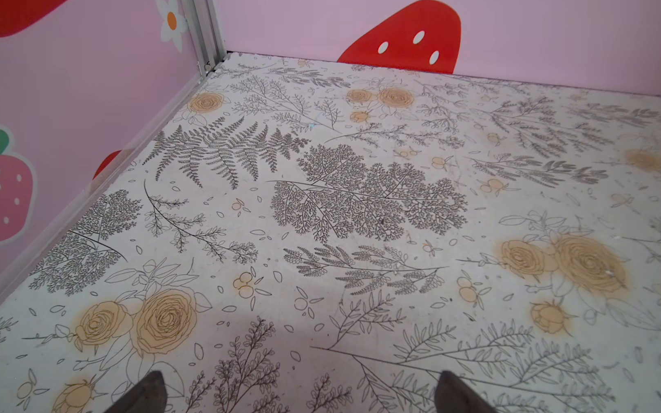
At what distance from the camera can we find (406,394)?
0.472ft

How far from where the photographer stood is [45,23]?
222mm

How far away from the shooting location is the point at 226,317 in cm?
16.2

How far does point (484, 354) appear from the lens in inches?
6.28

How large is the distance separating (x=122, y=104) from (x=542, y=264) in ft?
1.384

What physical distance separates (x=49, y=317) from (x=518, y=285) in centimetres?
30.5

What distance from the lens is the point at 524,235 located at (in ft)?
0.704

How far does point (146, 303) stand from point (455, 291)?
20.1cm

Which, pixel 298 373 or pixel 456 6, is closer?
pixel 298 373

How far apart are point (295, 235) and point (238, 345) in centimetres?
8.1

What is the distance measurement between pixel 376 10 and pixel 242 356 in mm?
399

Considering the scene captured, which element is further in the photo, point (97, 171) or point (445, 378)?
point (97, 171)

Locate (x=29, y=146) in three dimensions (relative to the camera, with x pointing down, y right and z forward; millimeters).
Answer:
(-49, -262, 216)

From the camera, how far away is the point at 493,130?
0.296 metres

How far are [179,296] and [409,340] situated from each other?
0.147m

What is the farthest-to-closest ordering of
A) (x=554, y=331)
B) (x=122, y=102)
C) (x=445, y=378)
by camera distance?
(x=122, y=102)
(x=554, y=331)
(x=445, y=378)

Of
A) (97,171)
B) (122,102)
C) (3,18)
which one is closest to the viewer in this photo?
(3,18)

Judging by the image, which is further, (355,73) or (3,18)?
(355,73)

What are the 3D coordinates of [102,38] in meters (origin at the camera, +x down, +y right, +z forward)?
(-0.162, -0.235, 0.272)

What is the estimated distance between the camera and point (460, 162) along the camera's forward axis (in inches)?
10.37

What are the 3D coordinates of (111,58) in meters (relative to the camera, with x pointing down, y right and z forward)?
(-0.148, -0.236, 0.283)

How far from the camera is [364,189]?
0.237 metres

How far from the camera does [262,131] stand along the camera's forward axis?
0.929ft
